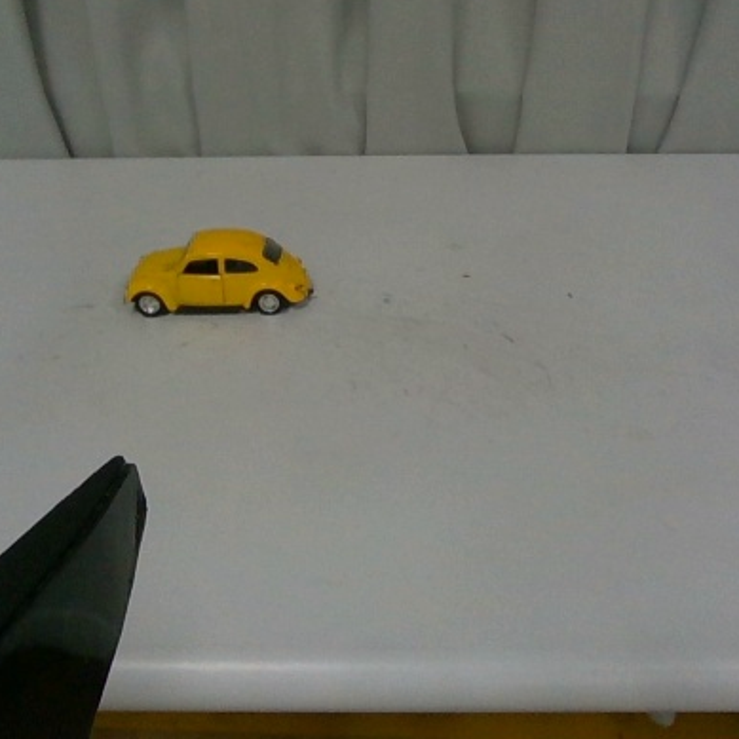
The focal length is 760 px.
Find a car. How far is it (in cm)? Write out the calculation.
Position in the image: (230, 268)
Opposite edges: (133, 273), (306, 270)
Size in pixels = √((306 − 133)² + (273 − 270)²) = 173 px
Physical size ≈ 10.9 cm
Depth = focal length × physical size ÷ size in pixels = 760 × 10.9 ÷ 173 = 47.9 cm
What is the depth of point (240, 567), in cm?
33.5
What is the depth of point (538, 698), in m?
0.29
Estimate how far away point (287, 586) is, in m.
0.33
